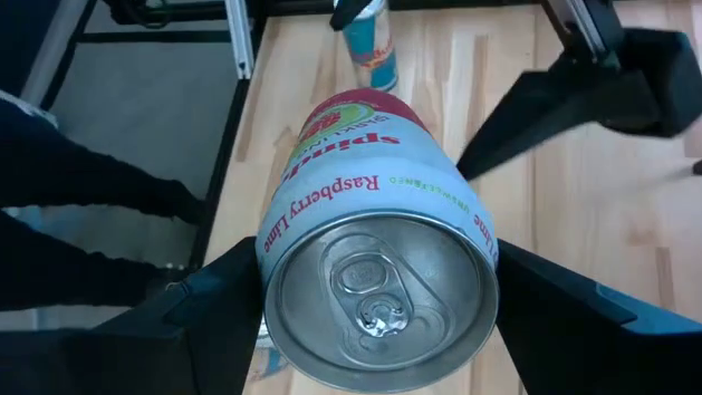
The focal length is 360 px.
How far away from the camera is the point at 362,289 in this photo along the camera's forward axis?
0.094 m

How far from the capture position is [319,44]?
20.36 inches

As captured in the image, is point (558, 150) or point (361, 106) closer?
point (361, 106)

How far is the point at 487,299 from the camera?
0.093 m

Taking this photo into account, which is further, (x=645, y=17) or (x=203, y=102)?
(x=203, y=102)

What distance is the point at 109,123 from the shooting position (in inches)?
67.64

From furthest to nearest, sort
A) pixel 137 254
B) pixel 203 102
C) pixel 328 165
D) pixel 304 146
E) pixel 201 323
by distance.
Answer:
pixel 203 102 → pixel 137 254 → pixel 304 146 → pixel 328 165 → pixel 201 323

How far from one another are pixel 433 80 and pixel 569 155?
180mm

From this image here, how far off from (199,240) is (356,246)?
0.418 meters

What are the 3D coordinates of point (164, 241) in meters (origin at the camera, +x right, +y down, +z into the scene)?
(-0.700, 0.165, 1.359)

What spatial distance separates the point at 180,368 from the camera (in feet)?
0.191

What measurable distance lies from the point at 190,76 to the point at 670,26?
1751 millimetres

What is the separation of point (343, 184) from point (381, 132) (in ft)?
0.086

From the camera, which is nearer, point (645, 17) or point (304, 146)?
point (304, 146)

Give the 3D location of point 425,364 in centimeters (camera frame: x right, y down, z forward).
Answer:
(2.1, 4.7, 10.1)

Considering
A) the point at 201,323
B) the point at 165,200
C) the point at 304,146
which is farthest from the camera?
the point at 165,200

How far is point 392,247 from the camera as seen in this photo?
9.0 cm

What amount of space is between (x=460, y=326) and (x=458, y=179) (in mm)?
40

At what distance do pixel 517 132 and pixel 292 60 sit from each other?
0.428 meters

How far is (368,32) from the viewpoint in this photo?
36.5 centimetres

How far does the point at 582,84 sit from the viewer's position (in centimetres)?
15.3

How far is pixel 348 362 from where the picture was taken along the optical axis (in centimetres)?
10.1

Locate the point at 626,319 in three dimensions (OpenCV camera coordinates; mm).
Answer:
(46, 21, 61)
